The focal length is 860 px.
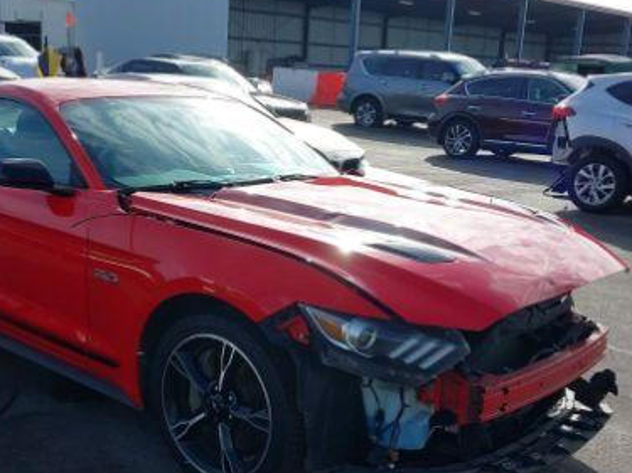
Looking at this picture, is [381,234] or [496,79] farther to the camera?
[496,79]

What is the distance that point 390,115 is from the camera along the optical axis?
21746 mm

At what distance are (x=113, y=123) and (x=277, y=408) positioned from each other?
1857 millimetres

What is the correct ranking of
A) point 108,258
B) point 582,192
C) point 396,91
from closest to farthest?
point 108,258
point 582,192
point 396,91

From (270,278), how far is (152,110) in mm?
1702

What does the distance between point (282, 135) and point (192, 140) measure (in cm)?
74

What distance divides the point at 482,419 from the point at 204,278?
3.72 ft

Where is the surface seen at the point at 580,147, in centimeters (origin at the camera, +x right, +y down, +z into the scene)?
(321, -107, 1101)

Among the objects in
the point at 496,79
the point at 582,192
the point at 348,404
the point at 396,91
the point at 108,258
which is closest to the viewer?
the point at 348,404

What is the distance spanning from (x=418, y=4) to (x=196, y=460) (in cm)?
4722

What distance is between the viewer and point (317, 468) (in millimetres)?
3056

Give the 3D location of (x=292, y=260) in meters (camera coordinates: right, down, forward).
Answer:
(-0.09, 0.09, 3.13)

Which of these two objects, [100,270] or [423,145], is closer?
[100,270]

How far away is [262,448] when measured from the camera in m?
3.32

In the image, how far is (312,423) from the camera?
303 cm

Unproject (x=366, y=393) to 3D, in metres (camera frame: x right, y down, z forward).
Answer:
(0.18, 0.56, 3.09)

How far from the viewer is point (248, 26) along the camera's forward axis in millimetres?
46089

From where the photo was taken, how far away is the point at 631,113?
10693 millimetres

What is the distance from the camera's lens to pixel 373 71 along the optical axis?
2204cm

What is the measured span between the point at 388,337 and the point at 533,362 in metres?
0.73

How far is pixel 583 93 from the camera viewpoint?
11.3 meters

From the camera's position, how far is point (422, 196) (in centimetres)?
434

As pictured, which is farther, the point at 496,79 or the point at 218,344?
the point at 496,79
